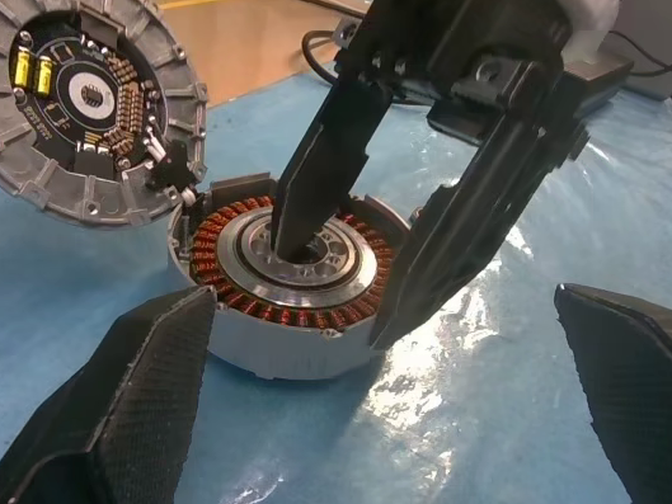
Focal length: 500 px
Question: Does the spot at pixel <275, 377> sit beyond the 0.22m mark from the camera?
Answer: No.

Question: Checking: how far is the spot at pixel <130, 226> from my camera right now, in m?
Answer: Somewhere near 0.172m.

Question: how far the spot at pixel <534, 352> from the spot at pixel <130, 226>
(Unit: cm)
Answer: Close to 16.6cm.

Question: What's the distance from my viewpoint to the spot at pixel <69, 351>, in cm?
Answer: The camera is 15.9cm from the spot at pixel <69, 351>.

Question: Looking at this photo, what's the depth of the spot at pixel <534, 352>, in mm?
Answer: Roughly 208mm from the viewpoint.

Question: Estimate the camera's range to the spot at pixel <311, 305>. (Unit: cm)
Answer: Roughly 16.8cm from the viewpoint.

